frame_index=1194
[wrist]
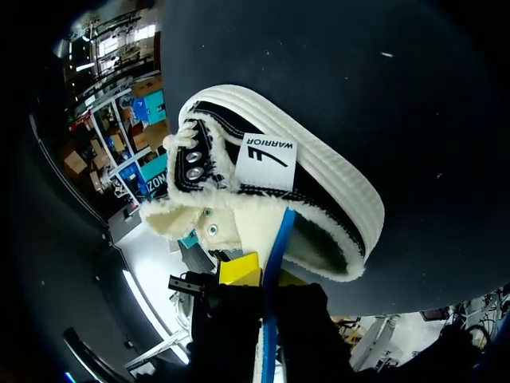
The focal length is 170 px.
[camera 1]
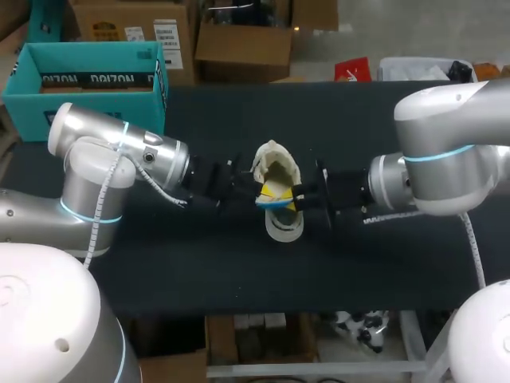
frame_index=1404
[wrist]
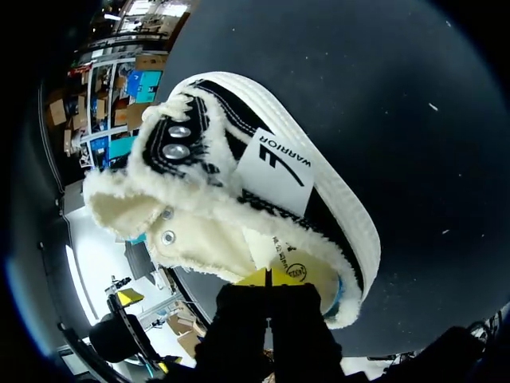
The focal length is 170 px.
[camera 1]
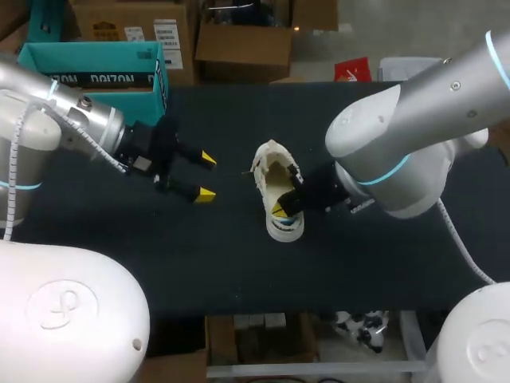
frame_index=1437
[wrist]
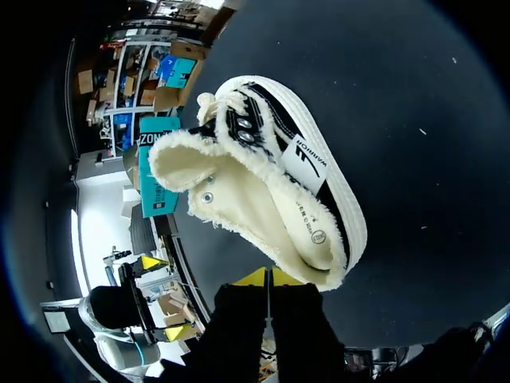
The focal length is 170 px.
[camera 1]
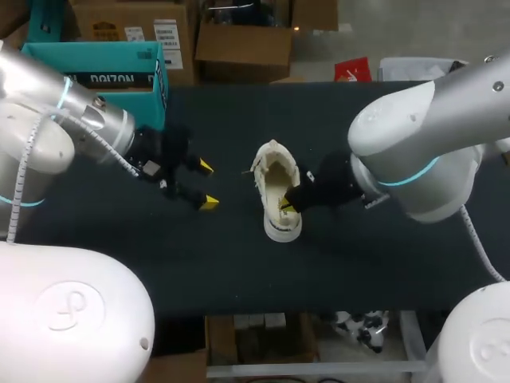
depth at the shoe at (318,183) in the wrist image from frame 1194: 10 cm
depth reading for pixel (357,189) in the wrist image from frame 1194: 10 cm
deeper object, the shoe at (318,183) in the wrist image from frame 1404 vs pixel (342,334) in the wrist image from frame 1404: pixel (342,334) in the wrist image from frame 1404
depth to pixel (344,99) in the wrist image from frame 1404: 8 cm
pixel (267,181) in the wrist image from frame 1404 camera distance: 7 cm
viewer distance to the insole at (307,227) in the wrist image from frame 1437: 15 cm
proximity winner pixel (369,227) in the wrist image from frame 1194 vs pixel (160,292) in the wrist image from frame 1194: pixel (369,227) in the wrist image from frame 1194
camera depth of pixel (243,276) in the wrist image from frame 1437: 30 cm
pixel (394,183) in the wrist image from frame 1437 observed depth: 11 cm
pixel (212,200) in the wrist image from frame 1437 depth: 15 cm
